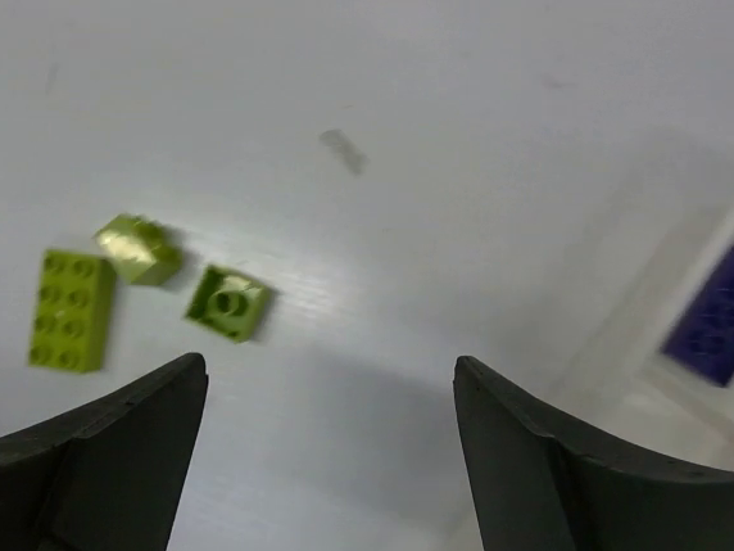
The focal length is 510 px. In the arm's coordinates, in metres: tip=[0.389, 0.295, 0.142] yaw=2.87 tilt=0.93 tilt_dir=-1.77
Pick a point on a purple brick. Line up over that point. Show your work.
Purple brick: at (711, 334)
Where the gripper would land: (358, 350)
Error right in the image ≈ 0.175 m
Error up in the image ≈ 0.010 m
Image right, in the arm's axes = (cos(yaw), sin(yaw)) = (cos(2.87), sin(2.87)) = (-0.963, 0.268)
Image up, in the arm's axes = (-sin(yaw), cos(yaw)) = (-0.268, -0.963)
Move = error right × image right + error up × image up = 0.175 × (-0.963, 0.268) + 0.010 × (-0.268, -0.963) = (-0.171, 0.037) m
Goal = tip + move = (0.389, 0.295) + (-0.171, 0.037) = (0.218, 0.332) m
Length of the move = √((-0.171)² + 0.037²) = 0.175 m
Lined up already (within 0.02 m)? 0.175 ≥ 0.02, so no
